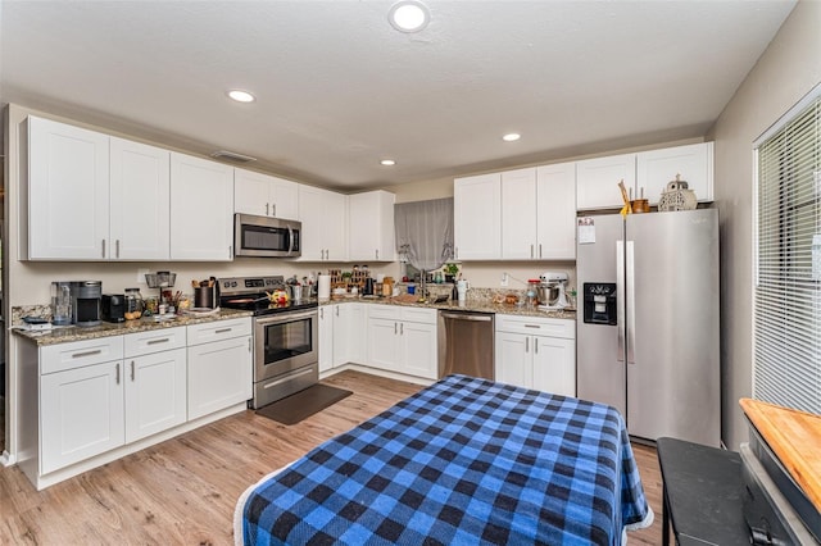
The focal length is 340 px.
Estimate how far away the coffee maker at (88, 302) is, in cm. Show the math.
Endpoints: (85, 280), (85, 323)
Actual span ≈ 31.0 cm
Apparent span = 323 − 280 = 43 px
Depth = focal length × actual span ÷ apparent span = 340 × 31.0 ÷ 43 = 245.1 cm
